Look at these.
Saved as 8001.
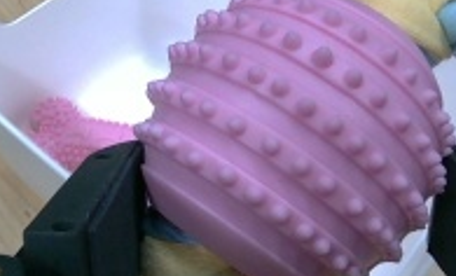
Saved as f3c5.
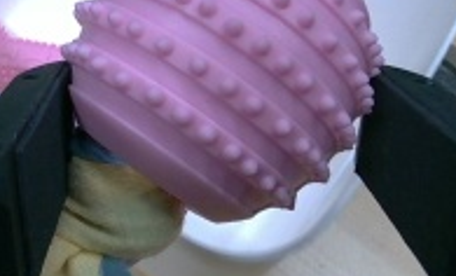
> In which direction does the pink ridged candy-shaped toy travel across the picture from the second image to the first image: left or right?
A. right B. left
A
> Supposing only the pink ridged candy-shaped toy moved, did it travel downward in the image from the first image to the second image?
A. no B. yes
A
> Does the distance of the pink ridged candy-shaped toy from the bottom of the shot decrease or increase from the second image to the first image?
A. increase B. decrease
B
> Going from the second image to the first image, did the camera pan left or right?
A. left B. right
A
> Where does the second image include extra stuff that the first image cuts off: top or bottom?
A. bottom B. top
A
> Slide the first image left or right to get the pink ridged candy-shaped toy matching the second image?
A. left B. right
A
